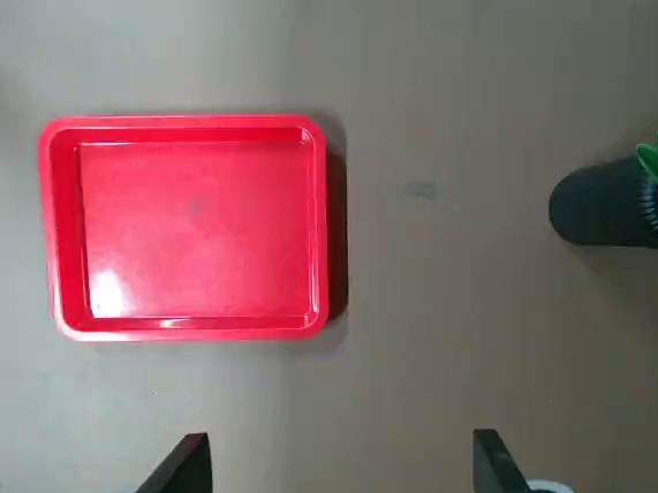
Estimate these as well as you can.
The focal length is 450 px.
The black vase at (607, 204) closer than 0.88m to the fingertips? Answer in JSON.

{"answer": true}

